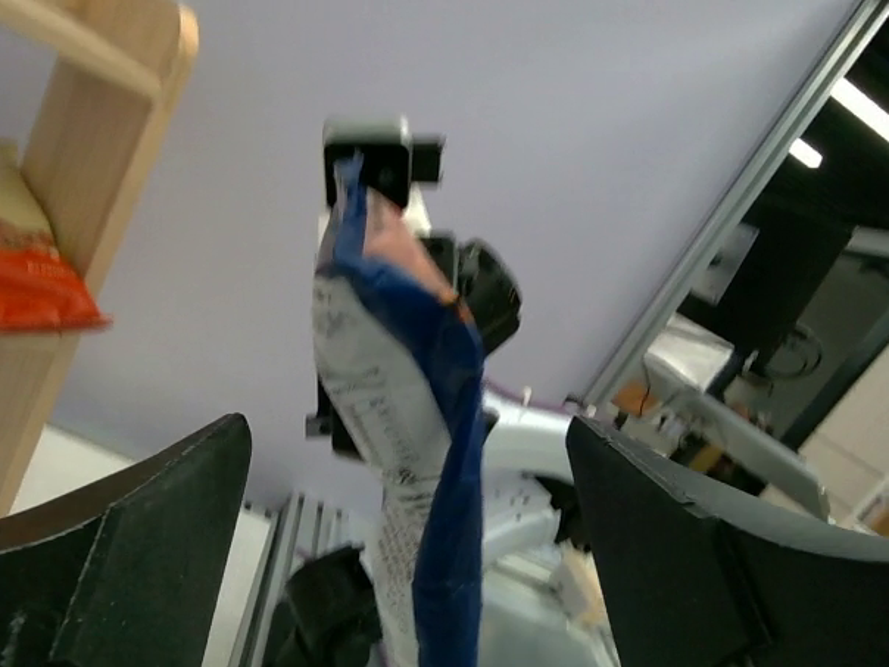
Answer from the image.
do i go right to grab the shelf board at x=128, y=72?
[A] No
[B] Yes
[A]
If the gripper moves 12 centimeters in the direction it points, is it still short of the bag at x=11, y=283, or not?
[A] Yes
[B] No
[A]
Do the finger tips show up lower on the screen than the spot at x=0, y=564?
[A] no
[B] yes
[A]
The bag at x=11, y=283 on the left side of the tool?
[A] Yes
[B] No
[A]
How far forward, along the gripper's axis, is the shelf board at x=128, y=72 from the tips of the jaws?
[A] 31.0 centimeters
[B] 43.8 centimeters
[A]
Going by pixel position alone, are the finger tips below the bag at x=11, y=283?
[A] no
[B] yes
[B]
